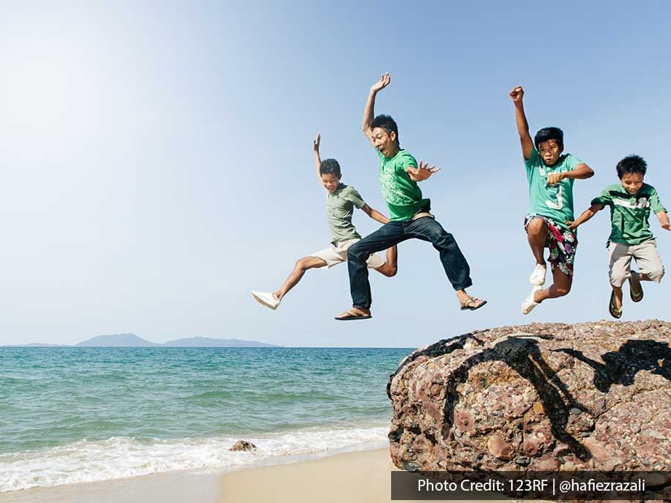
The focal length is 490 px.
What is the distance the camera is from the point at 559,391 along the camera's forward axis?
7.15 m

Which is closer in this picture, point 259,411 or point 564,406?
point 564,406

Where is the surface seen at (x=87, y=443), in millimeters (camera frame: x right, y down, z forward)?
(-6743, 5231, 13320)

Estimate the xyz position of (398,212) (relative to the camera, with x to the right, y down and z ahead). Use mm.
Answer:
(713, -443, 5578)

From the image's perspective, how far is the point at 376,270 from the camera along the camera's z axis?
6.22 m

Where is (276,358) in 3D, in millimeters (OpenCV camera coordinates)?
(-8037, 14646, 66850)

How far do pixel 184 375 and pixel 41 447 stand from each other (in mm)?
20092

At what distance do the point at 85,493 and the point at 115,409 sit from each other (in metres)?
10.2

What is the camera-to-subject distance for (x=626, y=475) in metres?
6.78

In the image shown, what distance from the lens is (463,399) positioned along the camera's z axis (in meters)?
7.29

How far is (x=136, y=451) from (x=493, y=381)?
9619 mm

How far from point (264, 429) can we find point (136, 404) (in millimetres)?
7191

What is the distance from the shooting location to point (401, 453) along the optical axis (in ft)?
28.2

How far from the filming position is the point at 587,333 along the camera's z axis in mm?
8540

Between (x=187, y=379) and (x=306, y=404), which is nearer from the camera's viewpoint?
(x=306, y=404)

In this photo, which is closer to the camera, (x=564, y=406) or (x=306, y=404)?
(x=564, y=406)

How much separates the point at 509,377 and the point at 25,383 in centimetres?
2823

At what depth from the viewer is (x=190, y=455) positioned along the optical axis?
38.7 ft

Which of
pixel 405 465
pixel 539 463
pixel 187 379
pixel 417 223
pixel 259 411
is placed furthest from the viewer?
pixel 187 379

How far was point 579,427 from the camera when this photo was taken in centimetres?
697

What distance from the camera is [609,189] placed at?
6.30 m

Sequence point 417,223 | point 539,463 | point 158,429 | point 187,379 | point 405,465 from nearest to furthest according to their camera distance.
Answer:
point 417,223 → point 539,463 → point 405,465 → point 158,429 → point 187,379

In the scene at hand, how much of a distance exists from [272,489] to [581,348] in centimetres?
603
